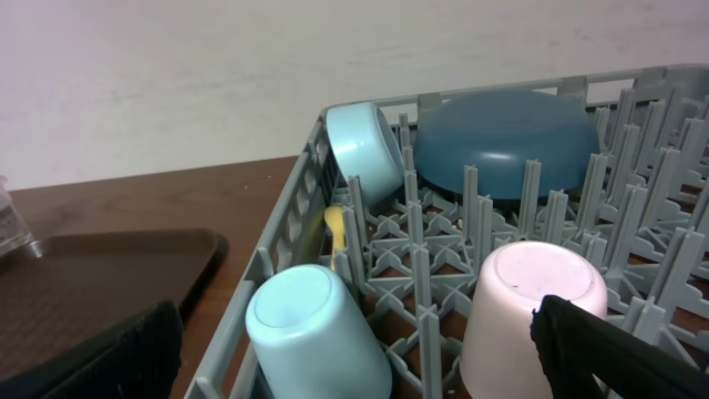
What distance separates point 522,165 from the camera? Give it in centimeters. 32.8 centimeters
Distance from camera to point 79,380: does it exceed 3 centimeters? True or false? true
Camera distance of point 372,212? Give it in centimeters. 41.8 centimeters
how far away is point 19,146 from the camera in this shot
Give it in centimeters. 64.5 centimeters
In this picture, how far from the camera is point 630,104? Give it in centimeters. 44.2 centimeters
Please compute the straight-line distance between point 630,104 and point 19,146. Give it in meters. 0.970 meters
